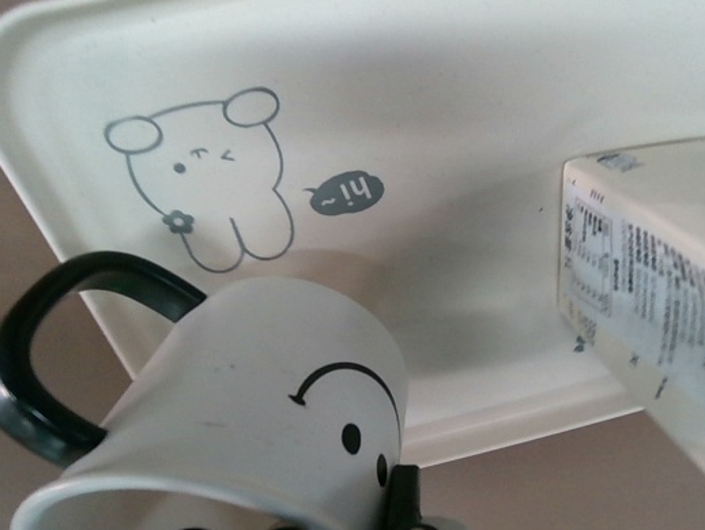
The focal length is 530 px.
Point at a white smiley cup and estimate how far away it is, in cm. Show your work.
Pixel: (263, 417)
Edge pixels: (0, 425), (400, 430)
Span in pixels = √((400 - 0)² + (430 - 425)²) = 400 px
Physical span ≈ 10.0 cm
Depth = focal length · physical span / span in pixels = 530 · 10.0 / 400 = 13.2 cm
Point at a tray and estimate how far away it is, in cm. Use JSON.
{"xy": [355, 128], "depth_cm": 18.9}
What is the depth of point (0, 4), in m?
0.158
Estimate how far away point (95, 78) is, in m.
0.169
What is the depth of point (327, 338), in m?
0.155
